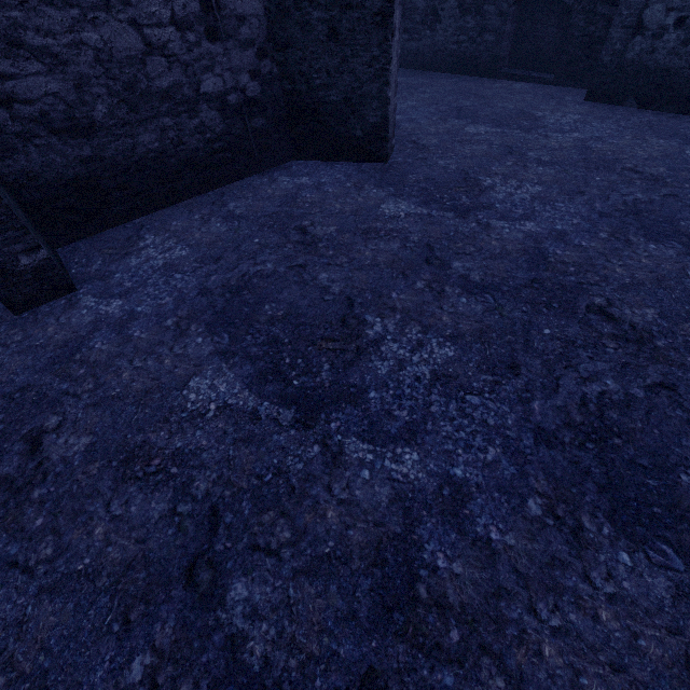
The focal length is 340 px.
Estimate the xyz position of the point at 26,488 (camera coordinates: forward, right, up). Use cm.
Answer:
(232, -214, -97)

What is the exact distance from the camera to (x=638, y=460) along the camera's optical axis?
2.17 metres

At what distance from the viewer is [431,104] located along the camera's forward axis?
7672 millimetres

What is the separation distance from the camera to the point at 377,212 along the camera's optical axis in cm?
453

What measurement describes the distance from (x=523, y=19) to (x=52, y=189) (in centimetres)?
1032

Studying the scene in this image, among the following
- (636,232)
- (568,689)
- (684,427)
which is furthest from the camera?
(636,232)

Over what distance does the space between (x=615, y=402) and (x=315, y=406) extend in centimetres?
215

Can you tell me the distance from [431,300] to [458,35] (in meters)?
9.52

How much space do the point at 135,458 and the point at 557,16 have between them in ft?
37.2

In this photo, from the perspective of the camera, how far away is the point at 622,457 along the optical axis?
219 centimetres

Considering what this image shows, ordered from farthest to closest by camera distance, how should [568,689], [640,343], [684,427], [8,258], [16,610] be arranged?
[8,258]
[640,343]
[684,427]
[16,610]
[568,689]

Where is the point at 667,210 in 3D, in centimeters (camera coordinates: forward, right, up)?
(409, 382, 159)

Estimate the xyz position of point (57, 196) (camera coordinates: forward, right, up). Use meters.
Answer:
(4.20, -3.50, 1.80)

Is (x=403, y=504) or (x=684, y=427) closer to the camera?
(x=403, y=504)

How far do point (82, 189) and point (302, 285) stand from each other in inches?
126

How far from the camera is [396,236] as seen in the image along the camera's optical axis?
4.11 metres

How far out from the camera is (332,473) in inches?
88.4

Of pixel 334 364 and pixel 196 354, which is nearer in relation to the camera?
pixel 334 364

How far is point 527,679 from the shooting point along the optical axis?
156 centimetres

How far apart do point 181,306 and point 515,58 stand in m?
10.2

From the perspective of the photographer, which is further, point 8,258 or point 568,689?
point 8,258

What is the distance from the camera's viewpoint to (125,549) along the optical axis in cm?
203

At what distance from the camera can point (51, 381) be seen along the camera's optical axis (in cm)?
295
